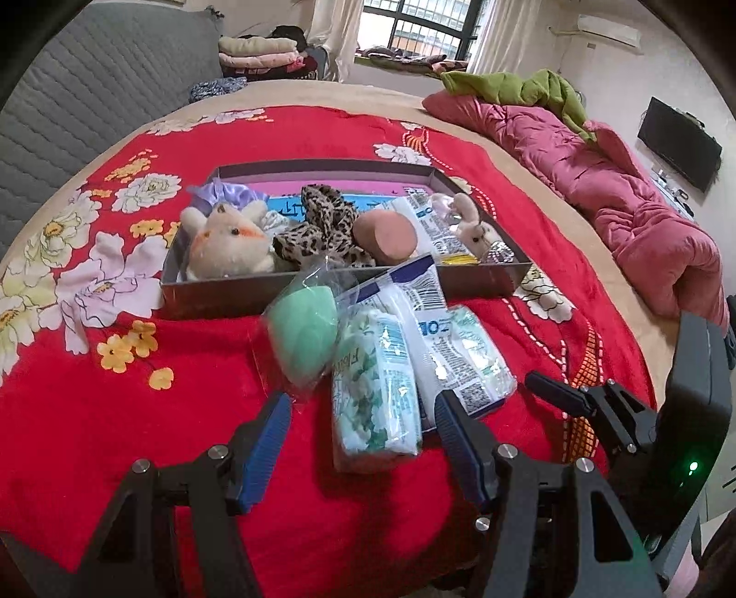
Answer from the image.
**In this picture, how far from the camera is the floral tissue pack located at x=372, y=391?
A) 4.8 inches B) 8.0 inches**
A

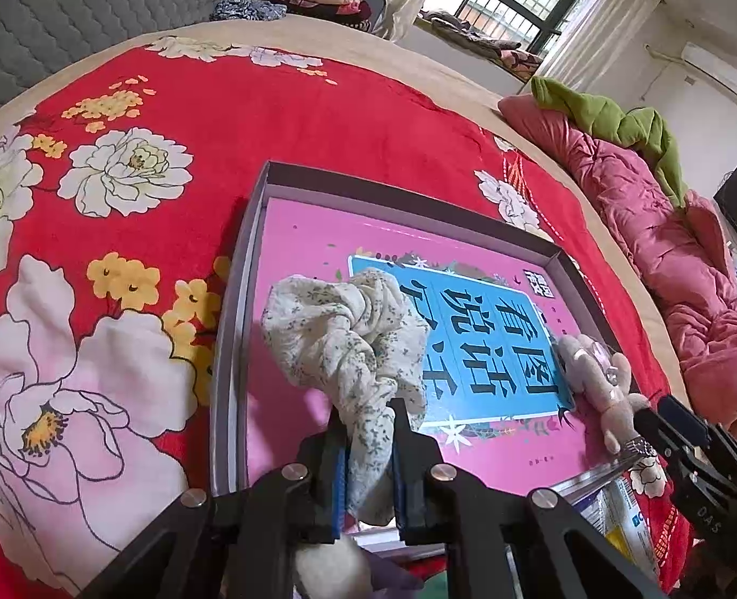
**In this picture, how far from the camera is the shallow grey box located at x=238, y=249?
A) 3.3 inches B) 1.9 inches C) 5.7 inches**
C

